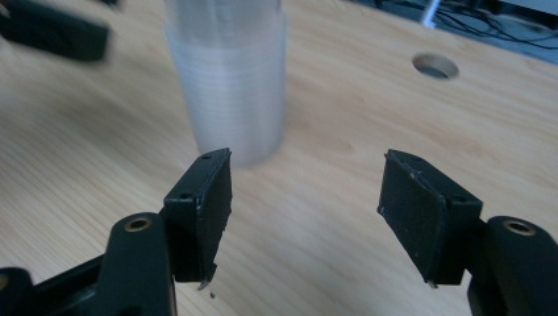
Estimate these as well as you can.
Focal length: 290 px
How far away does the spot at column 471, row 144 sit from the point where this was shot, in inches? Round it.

I'd say 10 inches.

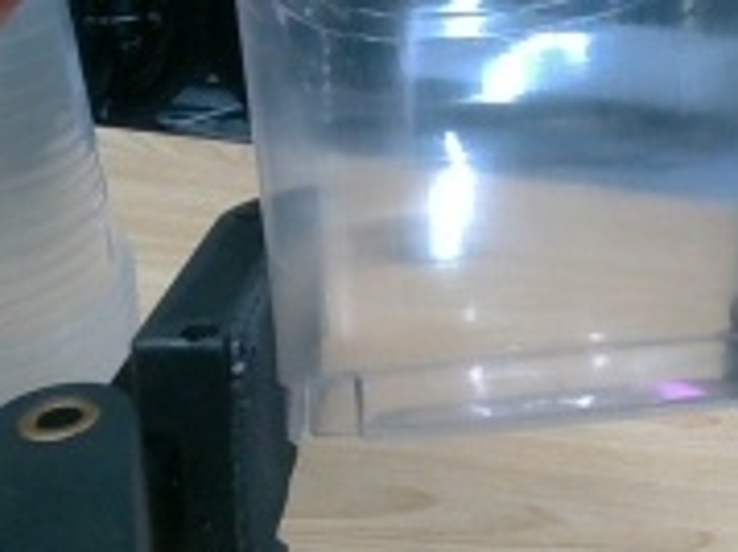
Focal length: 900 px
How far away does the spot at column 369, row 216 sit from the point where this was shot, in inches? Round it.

I'd say 3 inches.

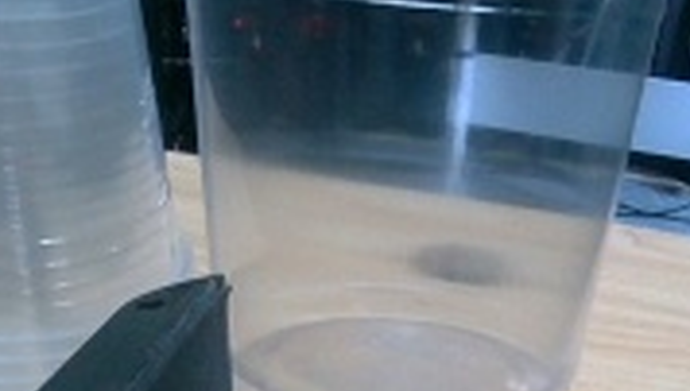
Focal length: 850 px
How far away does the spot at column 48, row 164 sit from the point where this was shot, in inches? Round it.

I'd say 7 inches.

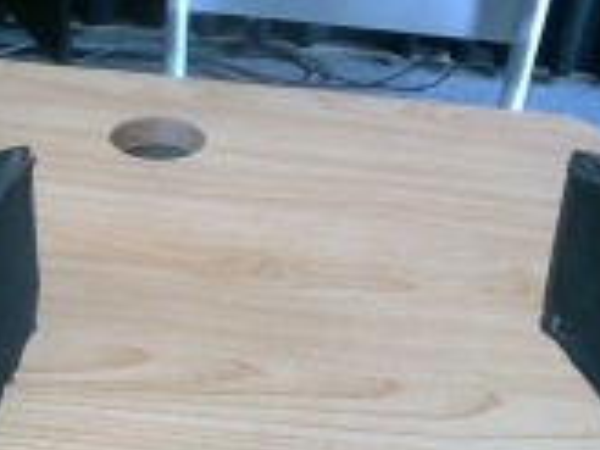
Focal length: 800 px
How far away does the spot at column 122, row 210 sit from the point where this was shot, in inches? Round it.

I'd say 14 inches.

